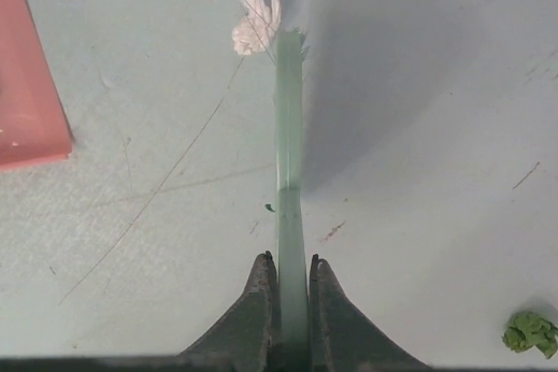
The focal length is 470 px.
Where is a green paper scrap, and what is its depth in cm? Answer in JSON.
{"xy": [531, 331], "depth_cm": 34.2}
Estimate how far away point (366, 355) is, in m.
0.075
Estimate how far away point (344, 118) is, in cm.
30.1
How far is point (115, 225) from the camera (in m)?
0.315
